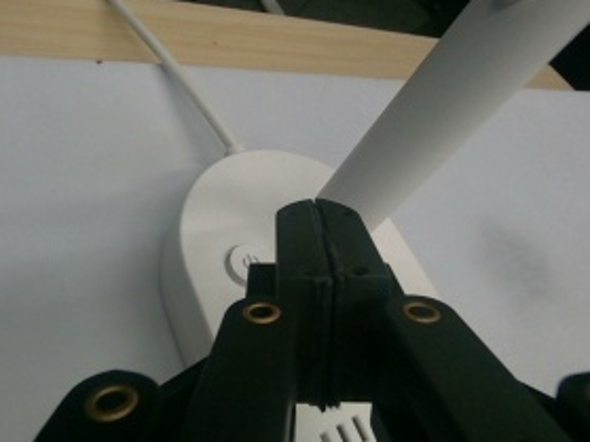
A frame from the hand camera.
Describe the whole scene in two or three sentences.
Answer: A black gripper with its jaws together is held over a white device that looks like the base of a desk lamp, with a thick arm rising to the upper right and a cable running out behind it. The device sits on a pale covering, and a strip of light wood shows beyond it.
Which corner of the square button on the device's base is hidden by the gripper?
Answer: The button is round, not square, so it has no corners.
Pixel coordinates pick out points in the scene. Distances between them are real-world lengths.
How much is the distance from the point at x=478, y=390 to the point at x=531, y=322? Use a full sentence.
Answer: The distance of the point at x=478, y=390 from the point at x=531, y=322 is about 22.9 cm.
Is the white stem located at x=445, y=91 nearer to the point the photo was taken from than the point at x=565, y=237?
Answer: Yes
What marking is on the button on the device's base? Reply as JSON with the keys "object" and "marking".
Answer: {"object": "button", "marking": "power symbol"}
